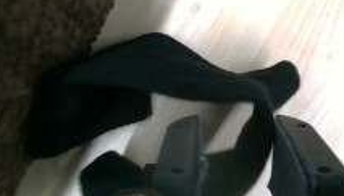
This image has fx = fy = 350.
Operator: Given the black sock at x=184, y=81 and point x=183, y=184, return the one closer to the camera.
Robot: point x=183, y=184
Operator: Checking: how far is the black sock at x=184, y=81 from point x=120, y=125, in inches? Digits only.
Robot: 2.4
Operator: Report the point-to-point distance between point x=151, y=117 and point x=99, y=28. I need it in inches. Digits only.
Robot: 2.1
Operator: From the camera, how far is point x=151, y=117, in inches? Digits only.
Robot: 7.6
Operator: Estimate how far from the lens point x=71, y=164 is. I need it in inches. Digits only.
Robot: 7.5
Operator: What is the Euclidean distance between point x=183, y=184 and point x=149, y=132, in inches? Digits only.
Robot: 4.6
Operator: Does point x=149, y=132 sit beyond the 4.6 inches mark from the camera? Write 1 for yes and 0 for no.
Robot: 1
